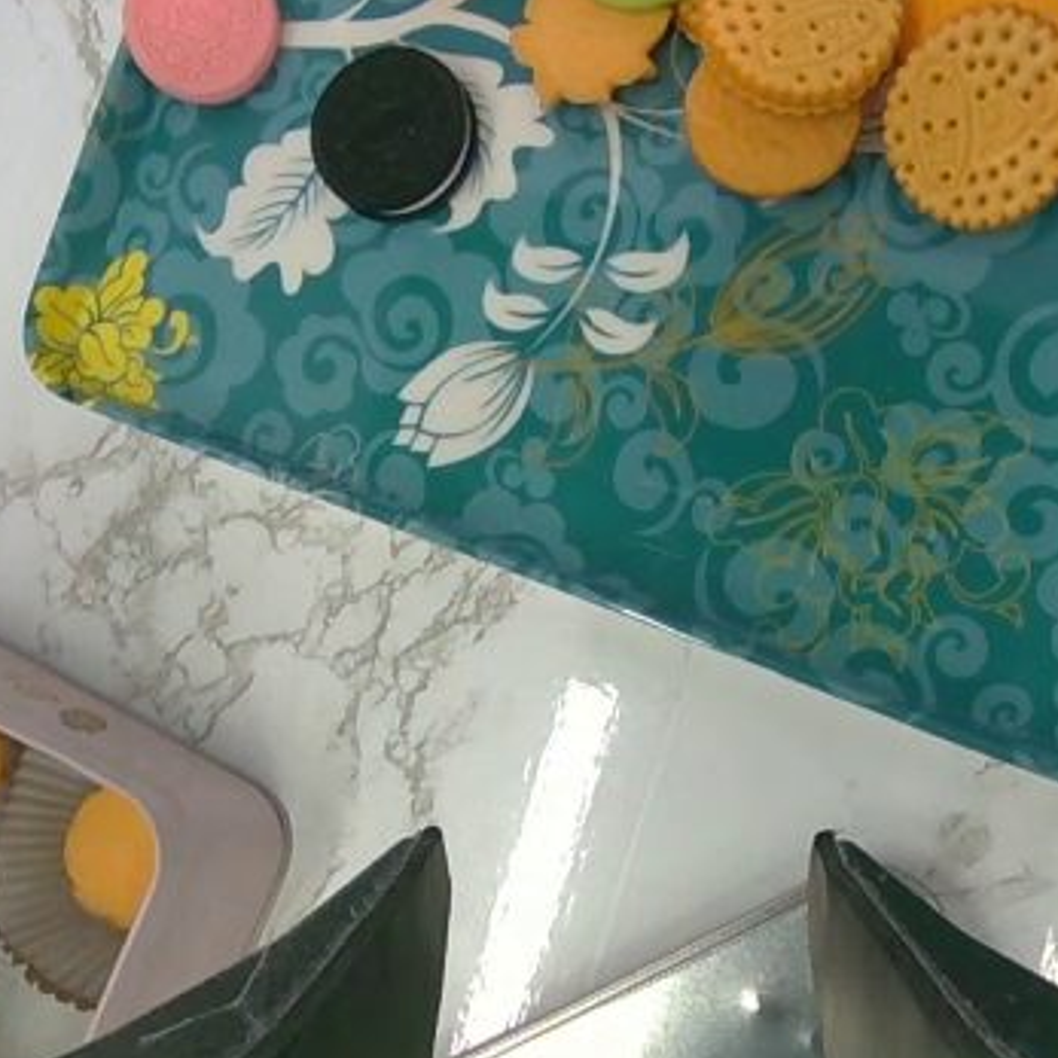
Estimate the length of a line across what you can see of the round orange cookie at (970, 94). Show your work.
True span ≈ 4.7 cm
Endpoints: (930, 37), (1046, 202)
Span in pixels = sqrt((1046 - 930)^2 + (202 - 37)^2) = 202 px
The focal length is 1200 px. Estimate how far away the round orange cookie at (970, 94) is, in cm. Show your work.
Depth = focal length * true span / span in pixels = 1200 * 4.7 / 202 = 27.9 cm
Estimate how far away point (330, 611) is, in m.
0.342
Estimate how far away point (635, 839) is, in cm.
31.6
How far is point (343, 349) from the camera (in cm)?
34.0
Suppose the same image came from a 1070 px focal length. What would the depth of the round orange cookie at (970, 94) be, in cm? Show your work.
Depth = focal length * true span / span in pixels = 1070 * 4.7 / 202 = 24.9 cm
